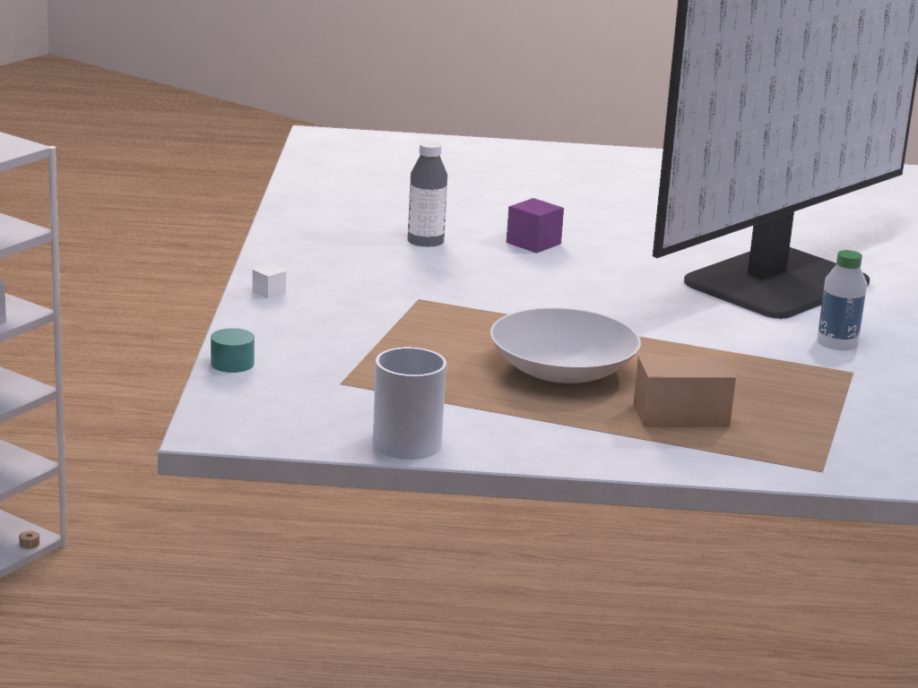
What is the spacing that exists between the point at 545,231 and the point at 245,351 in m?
0.576

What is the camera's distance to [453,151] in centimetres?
301.9

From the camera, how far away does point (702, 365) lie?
214.4 cm

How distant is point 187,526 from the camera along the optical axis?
344.2 centimetres

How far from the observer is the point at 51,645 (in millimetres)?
3063

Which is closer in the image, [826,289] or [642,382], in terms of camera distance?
[642,382]

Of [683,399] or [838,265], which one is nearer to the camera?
[683,399]

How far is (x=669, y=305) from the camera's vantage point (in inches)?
97.36

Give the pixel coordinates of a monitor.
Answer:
(779, 132)

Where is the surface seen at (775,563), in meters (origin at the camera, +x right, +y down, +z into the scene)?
(0.567, 0.392, 3.435)

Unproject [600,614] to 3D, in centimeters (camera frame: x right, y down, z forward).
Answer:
(23.9, 45.7, 324.2)

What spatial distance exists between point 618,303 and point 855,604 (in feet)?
3.599

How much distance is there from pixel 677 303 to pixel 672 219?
0.173 metres

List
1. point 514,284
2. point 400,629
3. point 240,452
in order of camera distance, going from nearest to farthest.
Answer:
point 240,452, point 514,284, point 400,629

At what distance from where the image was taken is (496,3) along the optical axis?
5231 millimetres

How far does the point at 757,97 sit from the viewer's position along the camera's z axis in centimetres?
238.6

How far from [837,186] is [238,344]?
34.83 inches

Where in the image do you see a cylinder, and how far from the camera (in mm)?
(232,350), 2196 mm

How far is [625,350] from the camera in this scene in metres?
2.267
